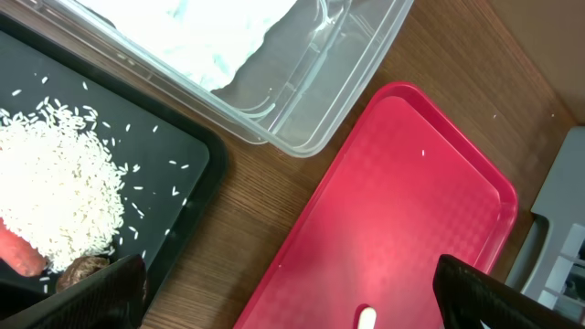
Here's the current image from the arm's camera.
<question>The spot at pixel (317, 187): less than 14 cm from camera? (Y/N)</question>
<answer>N</answer>
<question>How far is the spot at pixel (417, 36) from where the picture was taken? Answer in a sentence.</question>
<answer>It's about 34.4 cm away.</answer>
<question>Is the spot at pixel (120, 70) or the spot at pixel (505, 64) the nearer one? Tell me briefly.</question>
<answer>Looks like the spot at pixel (120, 70).</answer>
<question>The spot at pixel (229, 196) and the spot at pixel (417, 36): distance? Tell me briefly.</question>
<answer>Straight line: 28.0 cm.</answer>
